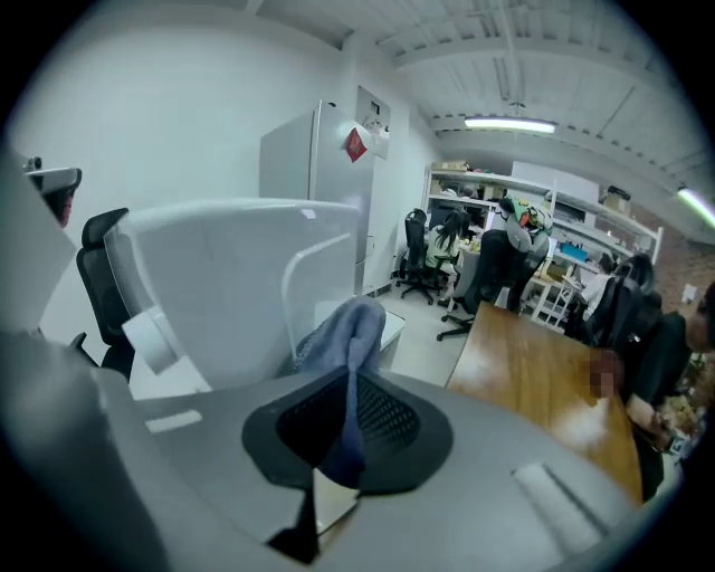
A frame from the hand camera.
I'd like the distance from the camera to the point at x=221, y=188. 0.8m
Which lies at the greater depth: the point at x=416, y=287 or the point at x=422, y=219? The point at x=416, y=287
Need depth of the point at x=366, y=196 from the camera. 1.0m
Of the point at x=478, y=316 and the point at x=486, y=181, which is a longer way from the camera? The point at x=486, y=181
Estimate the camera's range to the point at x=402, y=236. 2.5m
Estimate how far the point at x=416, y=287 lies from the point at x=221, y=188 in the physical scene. 2.3m
